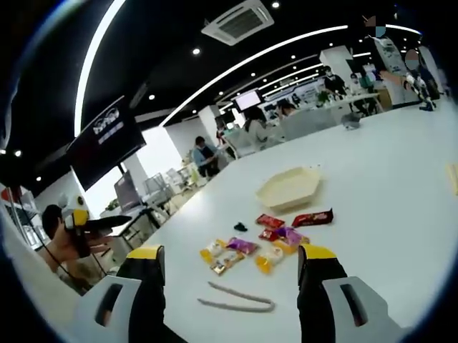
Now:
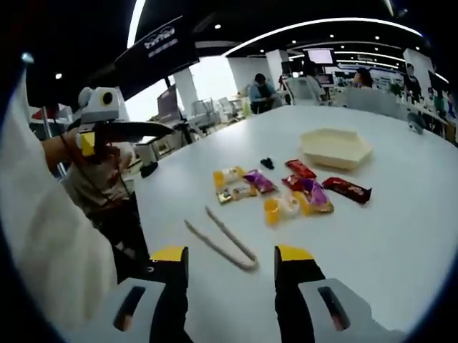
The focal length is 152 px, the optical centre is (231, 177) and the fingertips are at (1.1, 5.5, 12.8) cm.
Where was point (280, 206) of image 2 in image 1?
[268, 258]
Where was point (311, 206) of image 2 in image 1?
[291, 246]
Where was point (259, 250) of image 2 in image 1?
[268, 294]
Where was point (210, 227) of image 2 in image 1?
[222, 295]
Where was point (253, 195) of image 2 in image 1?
[242, 258]
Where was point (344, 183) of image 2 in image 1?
[308, 216]
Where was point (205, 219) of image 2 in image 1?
[214, 292]
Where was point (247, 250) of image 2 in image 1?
[260, 299]
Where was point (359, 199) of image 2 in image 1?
[325, 221]
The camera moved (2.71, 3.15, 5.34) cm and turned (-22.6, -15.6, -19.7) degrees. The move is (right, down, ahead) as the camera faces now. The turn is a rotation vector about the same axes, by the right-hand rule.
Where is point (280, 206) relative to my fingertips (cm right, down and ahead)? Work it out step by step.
Same point in image 1: (268, 258)
Lens distortion: too large to triangulate
Estimated depth ≈ 20.7 cm
Right of the camera ≈ 6.9 cm
Down from the camera ≈ 4.2 cm
From the fingertips = (right, down, depth) - fingertips = (6.9, 4.2, 20.7) - (1.1, 5.5, 12.8) = (5.8, -1.3, 7.9) cm
Is that point where the fingertips would close? no
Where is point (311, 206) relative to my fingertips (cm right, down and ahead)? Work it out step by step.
Same point in image 1: (291, 246)
Lens distortion: too large to triangulate
Estimated depth ≈ 20.0 cm
Right of the camera ≈ 11.8 cm
Down from the camera ≈ 4.3 cm
From the fingertips = (right, down, depth) - fingertips = (11.8, 4.3, 20.0) - (1.1, 5.5, 12.8) = (10.7, -1.2, 7.2) cm
Is that point where the fingertips would close? no
